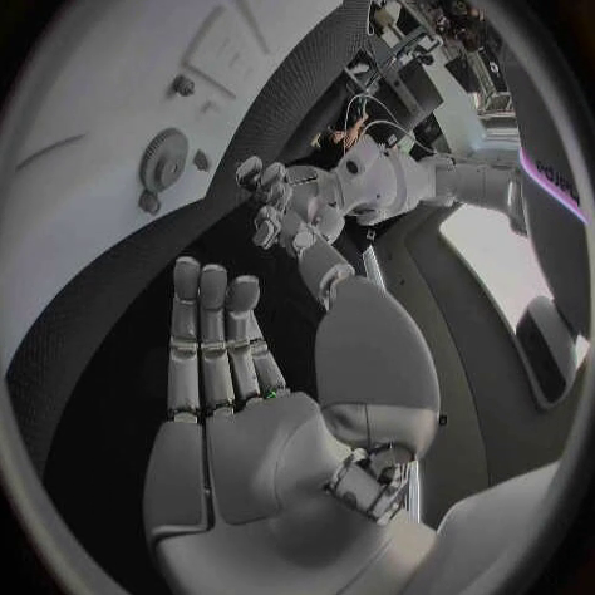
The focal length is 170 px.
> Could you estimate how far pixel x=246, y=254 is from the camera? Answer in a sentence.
Pixel x=246, y=254 lies at roughly 1095 mm from the camera.
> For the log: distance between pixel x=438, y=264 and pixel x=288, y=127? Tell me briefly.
Straight-line distance, pixel x=438, y=264 to pixel x=288, y=127: 2466 mm.
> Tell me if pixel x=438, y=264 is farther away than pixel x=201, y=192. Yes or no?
Yes
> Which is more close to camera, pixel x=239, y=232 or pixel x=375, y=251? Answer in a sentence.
Checking pixel x=239, y=232 against pixel x=375, y=251, the one with less depth is pixel x=239, y=232.
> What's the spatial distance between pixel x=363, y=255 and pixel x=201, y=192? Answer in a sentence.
The Euclidean distance from pixel x=363, y=255 to pixel x=201, y=192 measures 3536 mm.
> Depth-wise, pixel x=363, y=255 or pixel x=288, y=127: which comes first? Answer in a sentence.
In the comparison between pixel x=363, y=255 and pixel x=288, y=127, the closer to the camera is pixel x=288, y=127.
